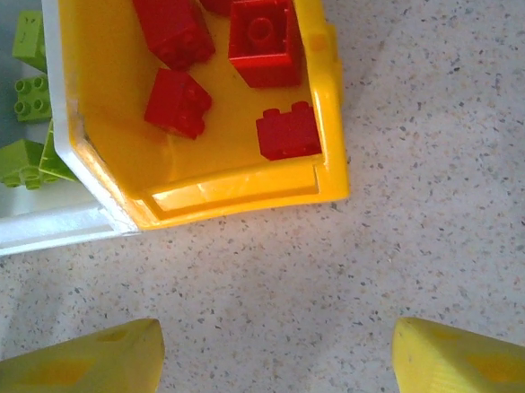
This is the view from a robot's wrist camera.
Operator: If the image were spun half a turn in its own plane, would the red lego at (179, 103) lie to the right or left of the lime green brick at (51, 164)?
Robot: left
Operator: Working rightmost-first in the camera view, which should be grasped before the other, the red lego at (179, 103) or the lime green brick at (51, 164)?
Robot: the red lego
Operator: Viewed in portrait after an anticlockwise quarter-turn, does the yellow-orange bin at (100, 41) lie toward the bottom or top?
Robot: bottom
